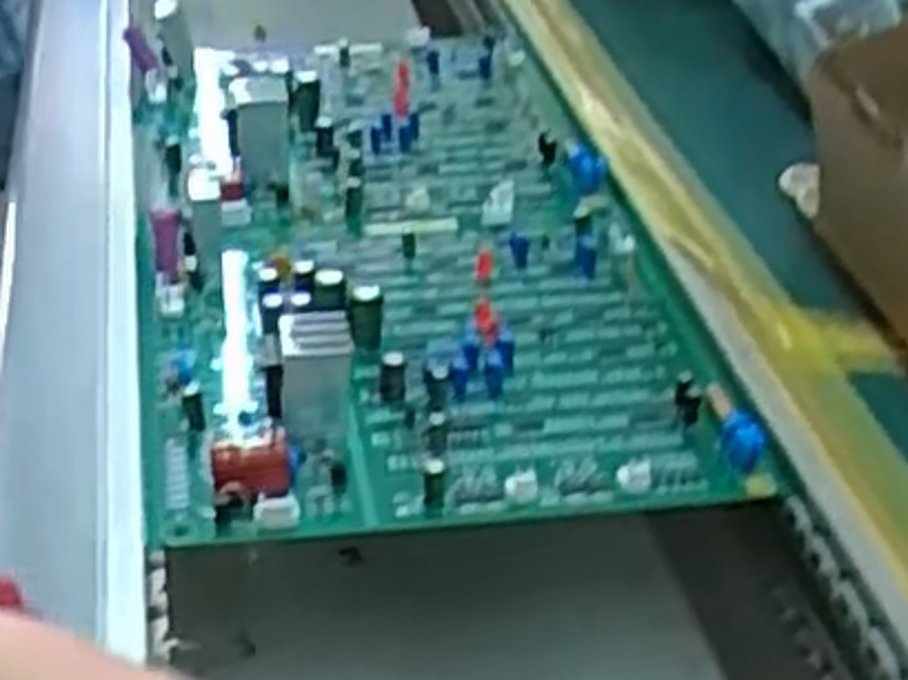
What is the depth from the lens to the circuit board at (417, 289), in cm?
53.3
